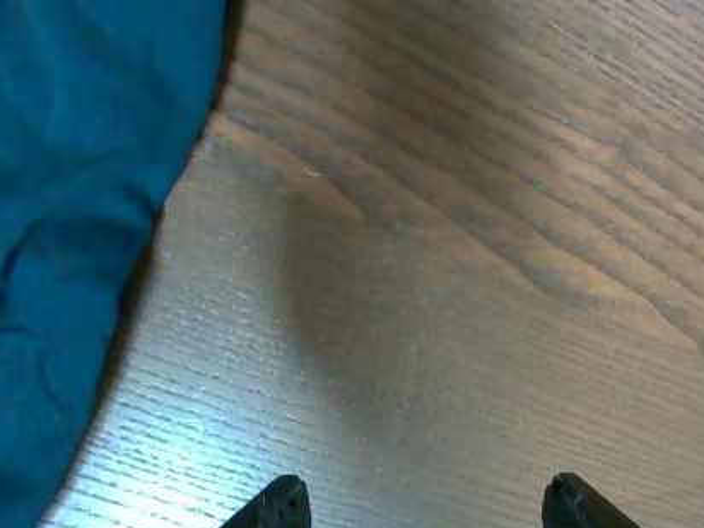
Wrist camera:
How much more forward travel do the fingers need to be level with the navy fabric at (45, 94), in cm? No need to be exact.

That'd be 10 cm.

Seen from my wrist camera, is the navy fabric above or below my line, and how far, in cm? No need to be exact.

6 cm up.

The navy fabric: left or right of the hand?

Left for the navy fabric.

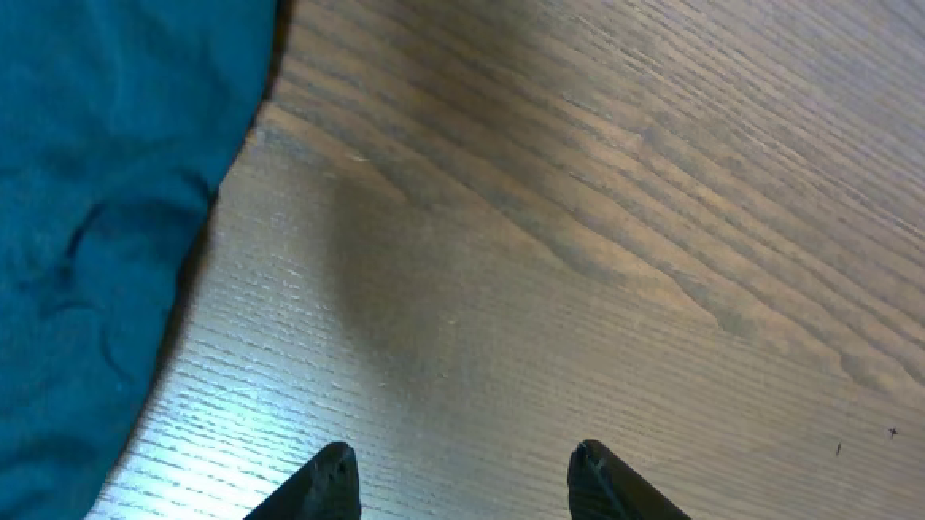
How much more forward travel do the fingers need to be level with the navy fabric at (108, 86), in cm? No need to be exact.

That'd be 10 cm.

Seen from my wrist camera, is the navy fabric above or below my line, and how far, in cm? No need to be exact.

6 cm up.

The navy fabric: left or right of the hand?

Left for the navy fabric.

